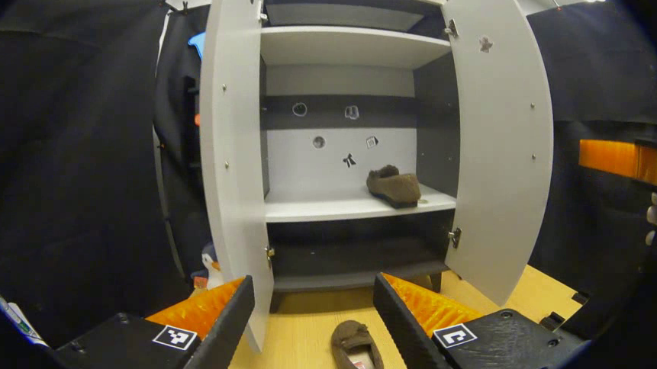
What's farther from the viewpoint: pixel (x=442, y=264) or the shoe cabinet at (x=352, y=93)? shoe cabinet at (x=352, y=93)
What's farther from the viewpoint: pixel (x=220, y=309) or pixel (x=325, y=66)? pixel (x=325, y=66)
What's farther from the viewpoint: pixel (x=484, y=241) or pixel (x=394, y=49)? pixel (x=394, y=49)
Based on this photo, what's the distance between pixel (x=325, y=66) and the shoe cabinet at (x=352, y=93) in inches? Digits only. 5.4
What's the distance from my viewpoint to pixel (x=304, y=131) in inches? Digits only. 29.9
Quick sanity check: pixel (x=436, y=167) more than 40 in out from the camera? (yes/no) No.
